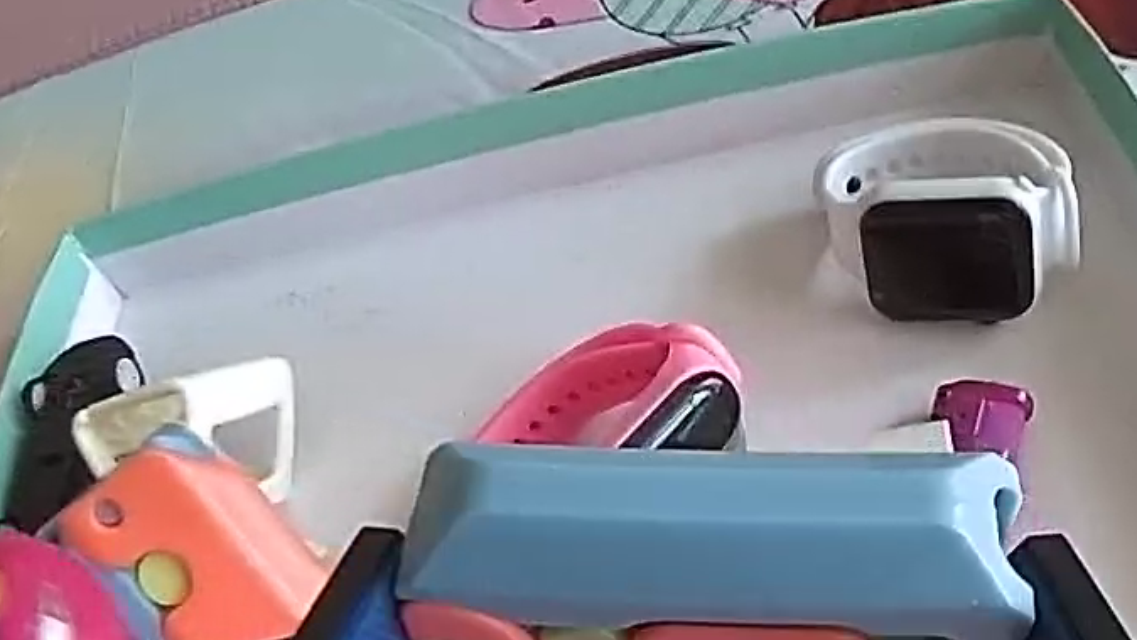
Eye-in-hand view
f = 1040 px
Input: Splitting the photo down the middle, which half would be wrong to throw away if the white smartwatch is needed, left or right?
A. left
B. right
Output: B.
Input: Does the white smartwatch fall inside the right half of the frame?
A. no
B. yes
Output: B.
